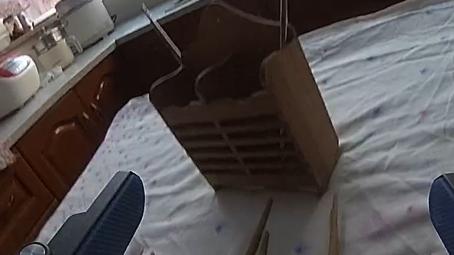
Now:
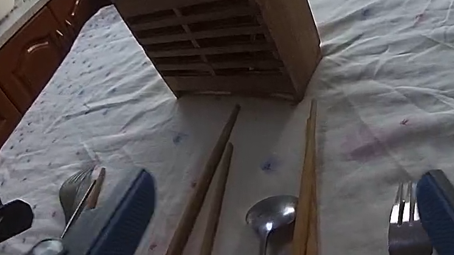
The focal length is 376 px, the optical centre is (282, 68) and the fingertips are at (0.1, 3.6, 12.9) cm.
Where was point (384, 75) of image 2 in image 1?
[392, 169]
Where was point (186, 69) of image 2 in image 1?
[224, 168]
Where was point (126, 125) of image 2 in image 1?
[170, 215]
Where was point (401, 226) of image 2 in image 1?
out of view
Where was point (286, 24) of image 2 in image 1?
[310, 134]
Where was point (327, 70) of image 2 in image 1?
[345, 166]
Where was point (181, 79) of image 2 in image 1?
[220, 176]
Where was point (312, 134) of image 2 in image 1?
[335, 222]
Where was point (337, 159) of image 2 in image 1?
[356, 242]
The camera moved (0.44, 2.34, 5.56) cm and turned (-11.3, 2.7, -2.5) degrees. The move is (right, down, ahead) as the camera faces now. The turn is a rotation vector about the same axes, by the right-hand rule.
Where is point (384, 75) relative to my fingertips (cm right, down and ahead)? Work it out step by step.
In image 1: (392, 169)
Lens distortion: too large to triangulate
Depth by eye ~ 26.3 cm
Right of the camera ~ 7.3 cm
Down from the camera ~ 0.5 cm
From the fingertips = (right, down, depth) - fingertips = (7.3, 0.5, 26.3) - (0.1, 3.6, 12.9) = (7.2, -3.1, 13.4) cm
Is that point where the fingertips would close? no
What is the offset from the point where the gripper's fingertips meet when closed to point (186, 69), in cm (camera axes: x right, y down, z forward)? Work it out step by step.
In image 1: (224, 168)
Lens distortion: too large to triangulate
Depth by eye ~ 30.8 cm
Right of the camera ~ -8.1 cm
Down from the camera ~ 0.0 cm
From the fingertips = (right, down, depth) - fingertips = (-8.1, 0.0, 30.8) - (0.1, 3.6, 12.9) = (-8.2, -3.6, 17.9) cm
Is that point where the fingertips would close? no
